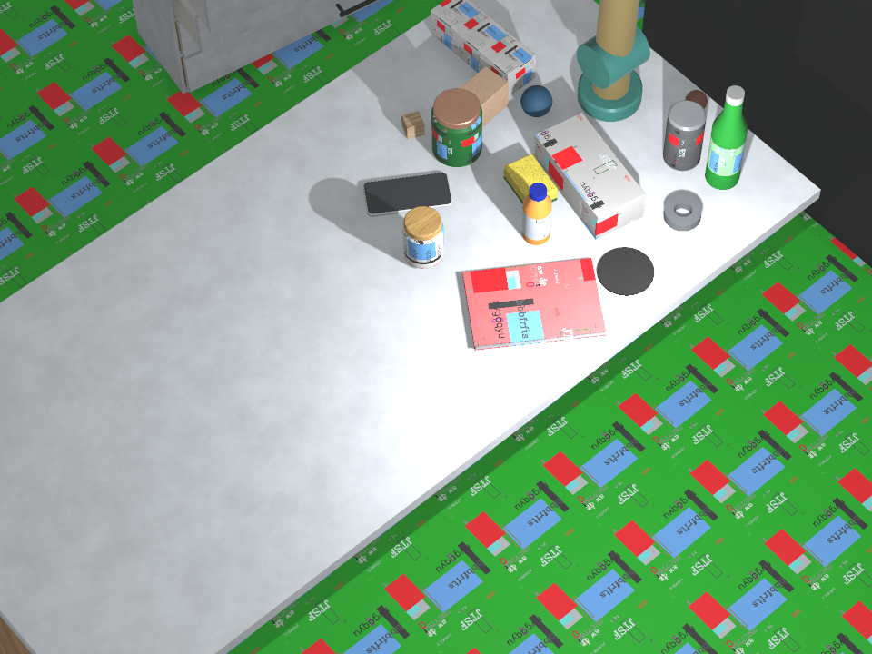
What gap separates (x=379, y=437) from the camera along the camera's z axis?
3615 millimetres

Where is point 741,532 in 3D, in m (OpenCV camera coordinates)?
(0.582, 0.392, 4.245)

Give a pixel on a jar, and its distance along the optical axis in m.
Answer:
[457, 127], 3.814 m

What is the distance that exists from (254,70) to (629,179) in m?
1.326

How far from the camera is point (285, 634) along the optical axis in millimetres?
4140

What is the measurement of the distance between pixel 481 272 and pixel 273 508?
1.821 ft

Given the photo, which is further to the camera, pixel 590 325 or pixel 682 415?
pixel 682 415

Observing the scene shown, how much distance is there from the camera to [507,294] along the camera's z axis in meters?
3.748

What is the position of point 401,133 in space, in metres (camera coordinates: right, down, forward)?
(-0.060, -0.342, 3.952)

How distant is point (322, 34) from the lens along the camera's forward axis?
4.927m

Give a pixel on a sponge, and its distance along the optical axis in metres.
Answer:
(527, 176), 3.857 metres

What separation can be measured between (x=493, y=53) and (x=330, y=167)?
0.359m

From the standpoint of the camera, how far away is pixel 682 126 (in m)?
3.800

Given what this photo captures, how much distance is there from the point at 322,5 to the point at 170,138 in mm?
446

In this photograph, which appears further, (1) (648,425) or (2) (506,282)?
(1) (648,425)

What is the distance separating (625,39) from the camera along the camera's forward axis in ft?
12.491

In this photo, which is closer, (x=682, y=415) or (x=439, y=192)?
(x=439, y=192)

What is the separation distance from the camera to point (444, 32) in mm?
4032

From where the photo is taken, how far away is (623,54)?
3.843m
